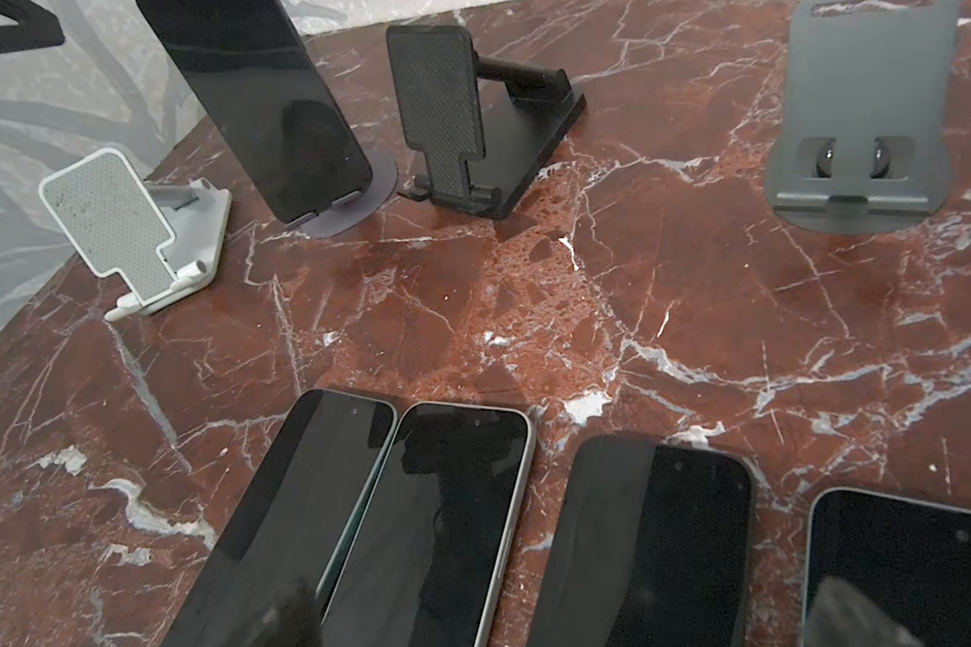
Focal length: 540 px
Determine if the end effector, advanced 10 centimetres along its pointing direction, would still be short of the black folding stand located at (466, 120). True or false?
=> true
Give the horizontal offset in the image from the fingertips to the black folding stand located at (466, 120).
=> About 2 inches left.
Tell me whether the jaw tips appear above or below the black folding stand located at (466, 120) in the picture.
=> In the picture, the jaw tips are below the black folding stand located at (466, 120).
